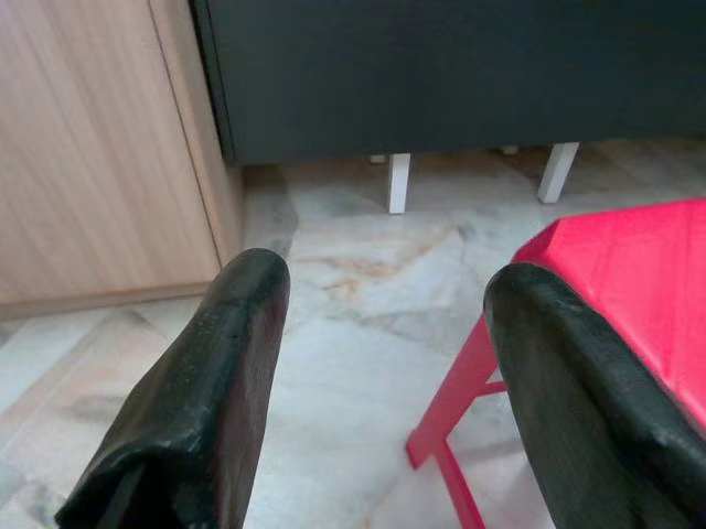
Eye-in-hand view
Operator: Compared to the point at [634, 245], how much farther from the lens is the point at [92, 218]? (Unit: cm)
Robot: 34.2 cm.
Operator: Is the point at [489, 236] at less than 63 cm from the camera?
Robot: No.
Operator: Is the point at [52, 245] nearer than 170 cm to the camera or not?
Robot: Yes.
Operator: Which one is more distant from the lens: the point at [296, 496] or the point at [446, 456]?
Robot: The point at [296, 496].
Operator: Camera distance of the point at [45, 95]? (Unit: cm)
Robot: 54.7 cm.
